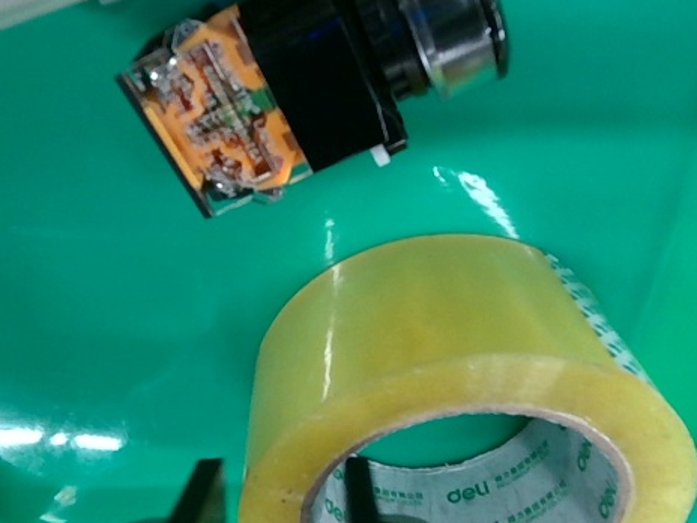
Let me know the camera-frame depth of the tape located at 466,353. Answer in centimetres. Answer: about 12.1 cm
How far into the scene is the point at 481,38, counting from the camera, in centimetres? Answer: about 10.1 cm
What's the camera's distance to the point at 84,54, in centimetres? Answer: about 12.2 cm
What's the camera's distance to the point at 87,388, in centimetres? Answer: about 17.2 cm
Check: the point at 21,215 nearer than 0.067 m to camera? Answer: no
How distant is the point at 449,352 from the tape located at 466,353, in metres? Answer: about 0.003 m
